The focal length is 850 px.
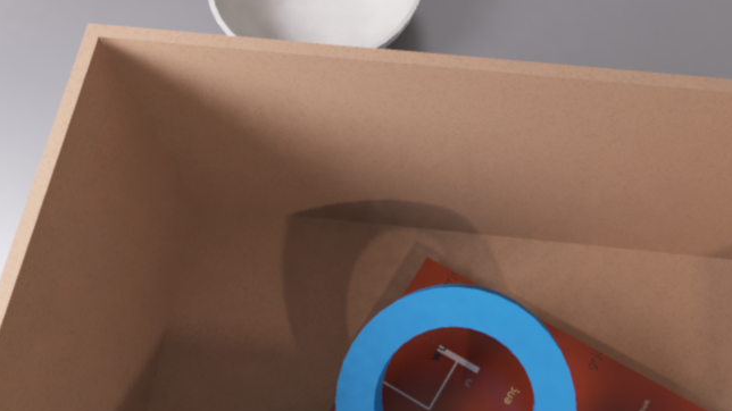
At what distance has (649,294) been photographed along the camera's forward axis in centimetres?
46.9

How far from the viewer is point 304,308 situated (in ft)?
1.578

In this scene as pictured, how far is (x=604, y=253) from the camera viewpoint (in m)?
0.481

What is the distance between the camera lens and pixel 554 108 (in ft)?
1.180

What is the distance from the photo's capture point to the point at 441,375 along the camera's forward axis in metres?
0.449

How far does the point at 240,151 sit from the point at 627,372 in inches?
9.19

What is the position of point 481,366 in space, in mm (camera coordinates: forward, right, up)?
(449, 61, -86)

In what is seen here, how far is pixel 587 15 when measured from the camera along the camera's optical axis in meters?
0.559

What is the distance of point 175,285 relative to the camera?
0.488 m

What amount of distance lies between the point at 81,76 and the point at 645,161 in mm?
250

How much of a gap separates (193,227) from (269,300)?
0.066 metres

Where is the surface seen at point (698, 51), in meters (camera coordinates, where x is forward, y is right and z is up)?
(0.541, 0.216, 0.100)

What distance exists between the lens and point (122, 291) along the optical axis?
41.4 cm

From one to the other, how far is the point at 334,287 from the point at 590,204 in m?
0.150

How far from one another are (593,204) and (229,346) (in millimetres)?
213

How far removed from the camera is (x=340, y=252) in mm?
494

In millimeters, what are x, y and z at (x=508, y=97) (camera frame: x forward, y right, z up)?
(357, 60, 46)
